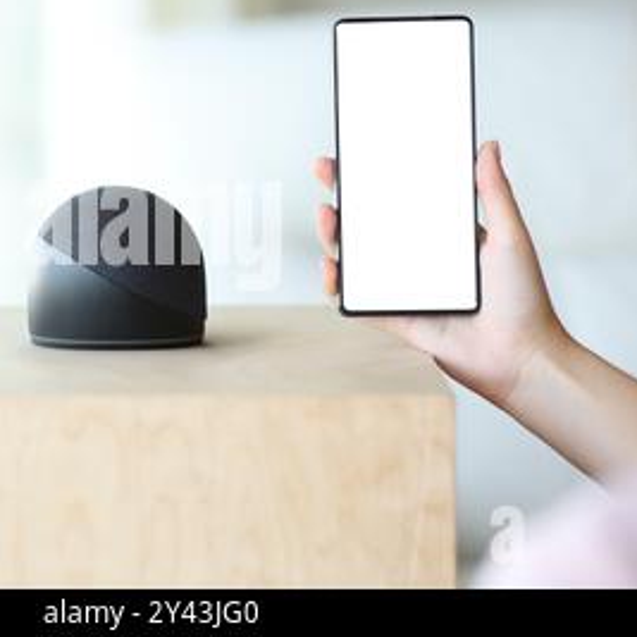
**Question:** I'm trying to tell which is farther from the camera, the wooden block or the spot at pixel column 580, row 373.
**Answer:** The spot at pixel column 580, row 373

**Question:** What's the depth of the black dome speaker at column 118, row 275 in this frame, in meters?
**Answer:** 1.42 m

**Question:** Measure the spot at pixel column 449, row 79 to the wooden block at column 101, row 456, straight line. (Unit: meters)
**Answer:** 0.32 m

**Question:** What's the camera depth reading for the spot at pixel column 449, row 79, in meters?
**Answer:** 1.42 m

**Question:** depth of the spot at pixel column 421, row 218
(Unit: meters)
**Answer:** 1.42 m

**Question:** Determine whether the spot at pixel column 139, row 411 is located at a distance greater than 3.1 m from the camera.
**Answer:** No

